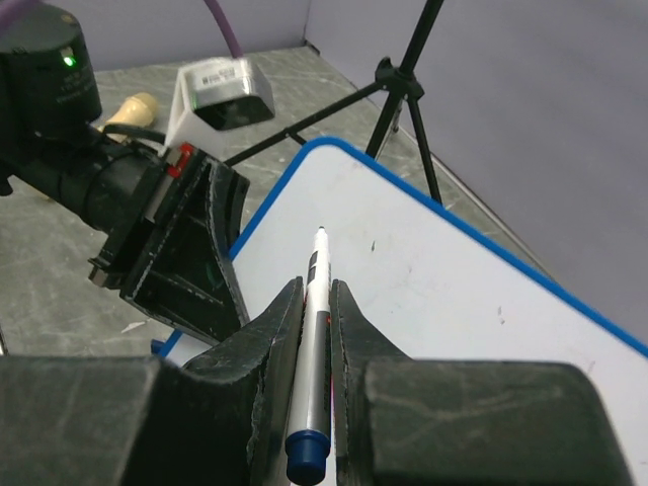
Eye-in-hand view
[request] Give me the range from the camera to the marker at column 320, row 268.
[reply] It's 6.4 in away.
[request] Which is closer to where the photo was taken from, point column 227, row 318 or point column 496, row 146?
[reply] Point column 227, row 318 is closer to the camera.
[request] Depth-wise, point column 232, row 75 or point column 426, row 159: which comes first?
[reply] I'd say point column 232, row 75.
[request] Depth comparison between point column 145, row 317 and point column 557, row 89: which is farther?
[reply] Point column 557, row 89 is further away.
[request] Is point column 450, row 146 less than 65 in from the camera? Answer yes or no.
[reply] Yes
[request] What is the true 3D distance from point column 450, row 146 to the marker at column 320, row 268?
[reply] About 28.0 in apart.
